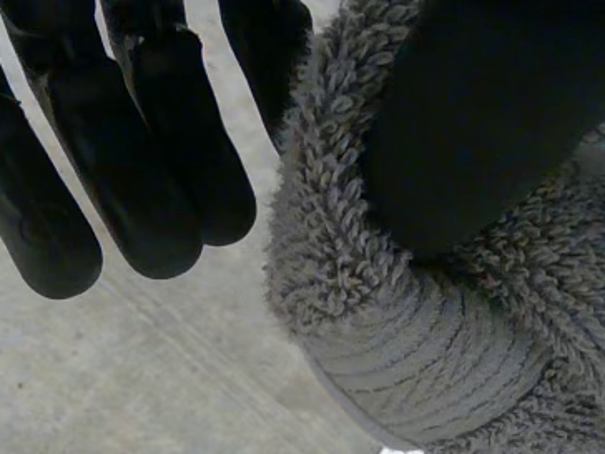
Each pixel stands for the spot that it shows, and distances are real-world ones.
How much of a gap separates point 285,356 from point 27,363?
9.91 inches

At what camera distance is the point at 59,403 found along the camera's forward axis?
0.566 meters

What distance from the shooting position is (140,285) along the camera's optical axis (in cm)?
62.8

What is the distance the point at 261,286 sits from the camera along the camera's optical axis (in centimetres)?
67.5

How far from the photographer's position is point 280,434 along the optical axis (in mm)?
634

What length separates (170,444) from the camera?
0.592 metres

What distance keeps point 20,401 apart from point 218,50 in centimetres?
43.0

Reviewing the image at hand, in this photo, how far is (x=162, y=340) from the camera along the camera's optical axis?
62.0 cm

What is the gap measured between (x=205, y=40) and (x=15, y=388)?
42.4cm

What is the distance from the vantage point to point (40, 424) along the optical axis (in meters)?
0.555

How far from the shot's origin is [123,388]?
59.2cm

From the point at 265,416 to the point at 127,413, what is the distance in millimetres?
136

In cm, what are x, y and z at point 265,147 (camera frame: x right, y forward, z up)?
(-4.2, 72.5, 8.6)

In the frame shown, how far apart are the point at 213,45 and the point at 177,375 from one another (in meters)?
0.368

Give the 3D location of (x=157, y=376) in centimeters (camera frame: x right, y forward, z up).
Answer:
(-14.0, 60.7, -14.4)

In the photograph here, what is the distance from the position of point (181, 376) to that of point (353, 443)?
0.625 ft

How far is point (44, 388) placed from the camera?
565 millimetres

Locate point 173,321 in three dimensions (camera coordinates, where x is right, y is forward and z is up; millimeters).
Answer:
(-127, 629, -93)
